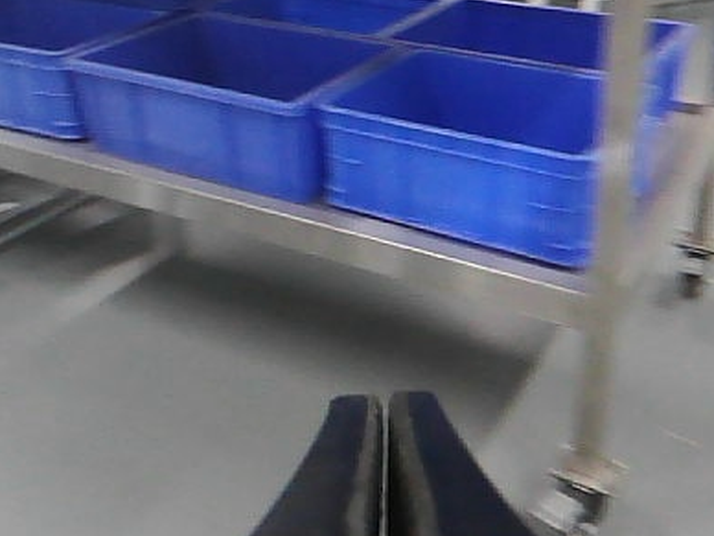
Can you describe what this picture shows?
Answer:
Several open blue plastic bins sit on a metal rack with wheels above a grey floor, with two dark gripper fingers at the bottom of the view.
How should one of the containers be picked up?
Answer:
Grip it firmly by the rim.
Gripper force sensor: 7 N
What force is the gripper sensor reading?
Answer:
The gripper force sensor reads 7 N.
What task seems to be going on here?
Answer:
Possibly approaching a rack to handle containers.
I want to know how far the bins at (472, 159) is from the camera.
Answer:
Depth: 1.20 m.
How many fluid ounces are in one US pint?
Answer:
There are 16 US fluid ounces in one US pint.
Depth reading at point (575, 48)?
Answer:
Point (575, 48) sits about 1.69 m away.
